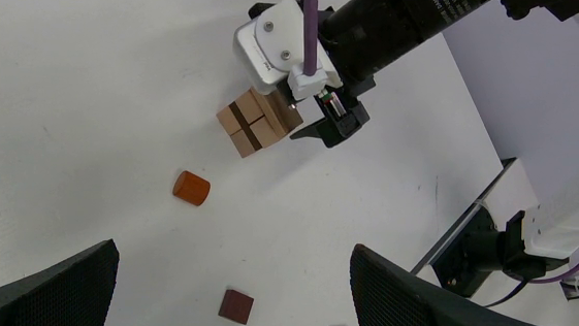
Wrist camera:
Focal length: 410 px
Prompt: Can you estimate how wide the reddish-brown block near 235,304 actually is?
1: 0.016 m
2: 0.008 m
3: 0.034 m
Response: 3: 0.034 m

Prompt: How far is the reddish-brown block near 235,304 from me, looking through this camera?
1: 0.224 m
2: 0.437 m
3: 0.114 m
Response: 2: 0.437 m

